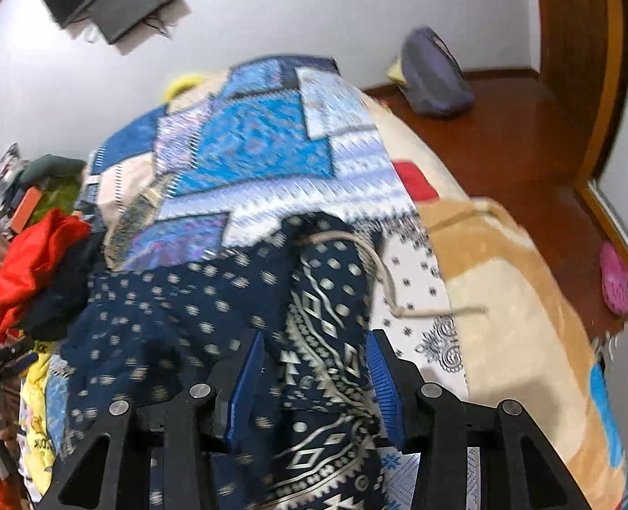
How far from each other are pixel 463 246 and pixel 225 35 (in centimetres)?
136.9

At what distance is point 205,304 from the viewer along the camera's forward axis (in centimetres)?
23.5

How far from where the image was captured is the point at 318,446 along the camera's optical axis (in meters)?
0.161

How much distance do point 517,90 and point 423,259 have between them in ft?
5.541

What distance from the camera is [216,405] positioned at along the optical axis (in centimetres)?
6.7

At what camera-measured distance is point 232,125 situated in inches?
18.32

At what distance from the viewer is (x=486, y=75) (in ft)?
3.915

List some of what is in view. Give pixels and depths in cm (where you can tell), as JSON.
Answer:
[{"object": "white wall", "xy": [275, 19]}, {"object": "bed", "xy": [502, 286], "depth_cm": 19.1}, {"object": "patchwork bedspread", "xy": [271, 141], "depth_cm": 45.8}, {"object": "navy patterned garment", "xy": [212, 313], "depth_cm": 22.9}]

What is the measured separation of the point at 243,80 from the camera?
54.3cm

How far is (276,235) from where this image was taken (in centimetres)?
25.2

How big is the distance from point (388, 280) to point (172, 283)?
211 mm

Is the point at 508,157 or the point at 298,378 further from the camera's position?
the point at 508,157

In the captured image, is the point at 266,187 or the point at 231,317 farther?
the point at 266,187

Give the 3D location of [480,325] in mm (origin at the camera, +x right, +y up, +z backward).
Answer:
(127, -52, -180)

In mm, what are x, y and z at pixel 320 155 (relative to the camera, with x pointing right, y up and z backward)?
(10, 155, -418)

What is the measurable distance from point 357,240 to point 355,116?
12.05 inches

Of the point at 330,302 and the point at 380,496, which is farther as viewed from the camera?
the point at 330,302

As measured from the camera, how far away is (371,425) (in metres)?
0.159
